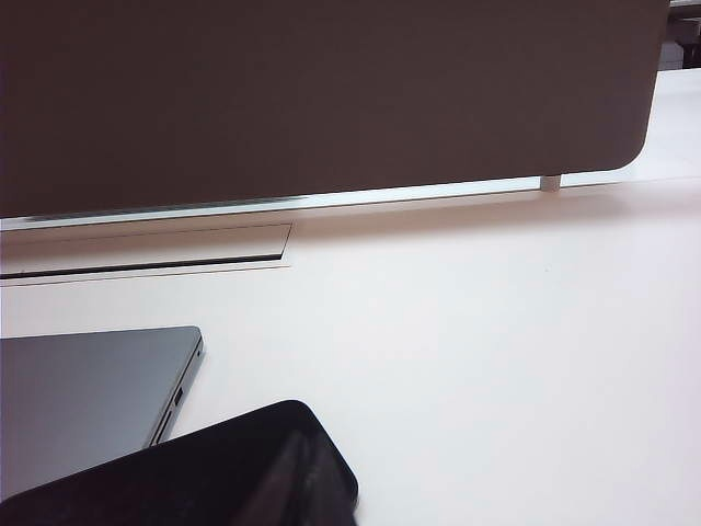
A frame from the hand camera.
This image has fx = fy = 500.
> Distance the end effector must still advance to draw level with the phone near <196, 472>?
Approx. 101 millimeters.
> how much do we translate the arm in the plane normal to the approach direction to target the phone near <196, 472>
Left: 76 millimeters, down: 148 millimeters.
